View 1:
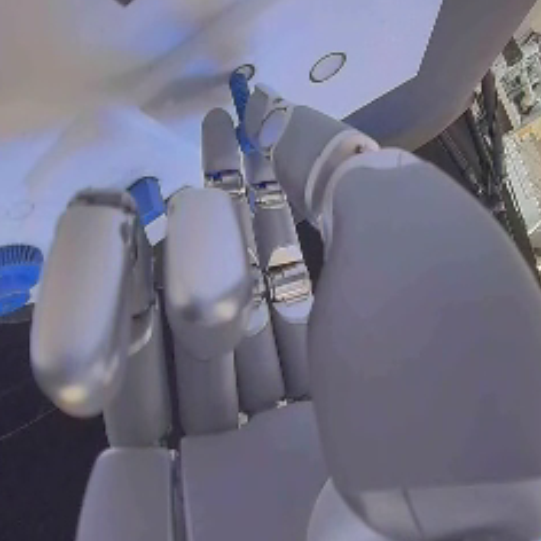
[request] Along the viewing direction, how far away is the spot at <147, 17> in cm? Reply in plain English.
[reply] The spot at <147, 17> appears at a camera distance of 8.5 centimeters.
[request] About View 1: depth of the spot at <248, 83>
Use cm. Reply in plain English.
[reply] The image puts the spot at <248, 83> at a depth of 13.9 centimeters.
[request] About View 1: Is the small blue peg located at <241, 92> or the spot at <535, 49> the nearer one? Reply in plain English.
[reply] Of the small blue peg located at <241, 92> and the spot at <535, 49>, the shallower in depth is the small blue peg located at <241, 92>.
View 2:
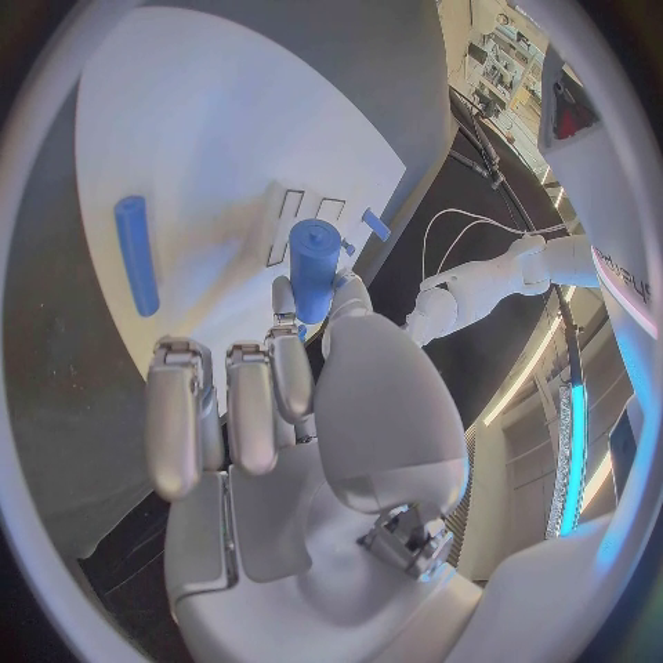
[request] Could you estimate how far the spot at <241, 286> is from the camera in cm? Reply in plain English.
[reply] The spot at <241, 286> sits 15.6 centimeters from the camera.
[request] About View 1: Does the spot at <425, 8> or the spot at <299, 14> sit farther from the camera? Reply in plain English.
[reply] Of the spot at <425, 8> and the spot at <299, 14>, the one sitting further away is the spot at <425, 8>.
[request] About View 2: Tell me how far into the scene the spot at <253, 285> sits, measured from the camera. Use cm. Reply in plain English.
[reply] The distance from the camera to the spot at <253, 285> is 17.0 centimeters.
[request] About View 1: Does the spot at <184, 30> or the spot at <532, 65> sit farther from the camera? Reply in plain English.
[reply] Comparing how far the spot at <184, 30> and the spot at <532, 65> are from the camera, the farther is the spot at <532, 65>.
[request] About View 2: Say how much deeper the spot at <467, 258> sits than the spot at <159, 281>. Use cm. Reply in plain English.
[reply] Seen from the camera, the spot at <467, 258> lies further off than the spot at <159, 281> by about 52.3 centimeters.
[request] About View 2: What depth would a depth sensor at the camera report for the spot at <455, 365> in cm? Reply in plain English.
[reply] The spot at <455, 365> lies at roughly 87.3 centimeters from the camera.
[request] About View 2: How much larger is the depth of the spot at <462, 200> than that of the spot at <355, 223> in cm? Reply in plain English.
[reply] The camera's distance to the spot at <462, 200> is greater than its distance to the spot at <355, 223> by 27.5 centimeters.
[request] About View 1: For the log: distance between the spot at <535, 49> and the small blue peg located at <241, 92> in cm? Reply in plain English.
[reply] The straight-line distance between the spot at <535, 49> and the small blue peg located at <241, 92> is 353.3 centimeters.
